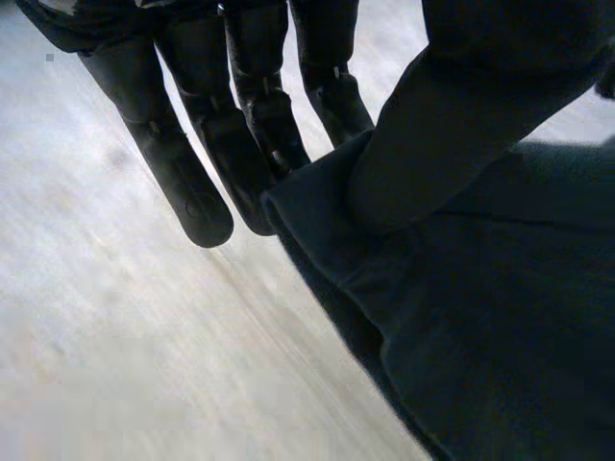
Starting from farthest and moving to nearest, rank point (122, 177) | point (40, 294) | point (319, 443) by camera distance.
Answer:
point (122, 177), point (40, 294), point (319, 443)

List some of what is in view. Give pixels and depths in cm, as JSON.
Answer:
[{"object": "white table", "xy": [115, 327], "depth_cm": 59.0}]

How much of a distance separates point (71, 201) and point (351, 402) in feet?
2.04

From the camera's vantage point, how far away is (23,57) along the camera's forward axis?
94.6cm

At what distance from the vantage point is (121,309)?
0.61m

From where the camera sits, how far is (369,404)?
0.53m

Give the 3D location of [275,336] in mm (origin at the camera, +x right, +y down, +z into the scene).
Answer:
(-52, 160, 585)

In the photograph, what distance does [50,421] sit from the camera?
20.46 inches

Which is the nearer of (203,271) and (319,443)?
(319,443)

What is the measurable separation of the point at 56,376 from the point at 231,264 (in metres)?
0.30

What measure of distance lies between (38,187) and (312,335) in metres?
0.60

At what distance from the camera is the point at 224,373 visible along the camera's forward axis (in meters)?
0.56

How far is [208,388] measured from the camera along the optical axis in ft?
1.78

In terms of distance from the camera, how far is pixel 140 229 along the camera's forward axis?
68.6cm

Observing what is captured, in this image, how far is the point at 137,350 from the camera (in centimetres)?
57.2

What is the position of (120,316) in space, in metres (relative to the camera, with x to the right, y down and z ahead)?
(-0.300, 0.132, 0.599)

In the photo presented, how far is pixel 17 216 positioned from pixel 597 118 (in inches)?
43.72

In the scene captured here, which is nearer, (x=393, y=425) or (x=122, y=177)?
(x=393, y=425)
